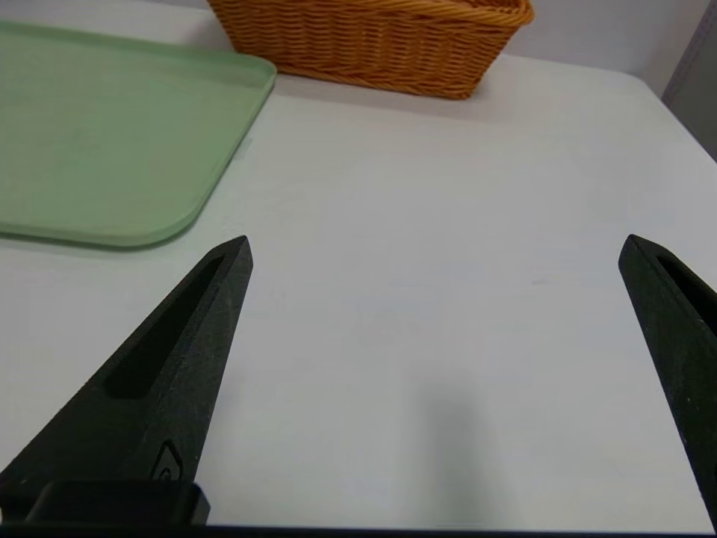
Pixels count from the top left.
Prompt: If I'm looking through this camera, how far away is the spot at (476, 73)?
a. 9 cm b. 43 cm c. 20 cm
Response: b.

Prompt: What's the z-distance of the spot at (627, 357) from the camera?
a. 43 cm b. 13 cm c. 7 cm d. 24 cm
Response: d.

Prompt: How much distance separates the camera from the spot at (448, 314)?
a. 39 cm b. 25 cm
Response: b.

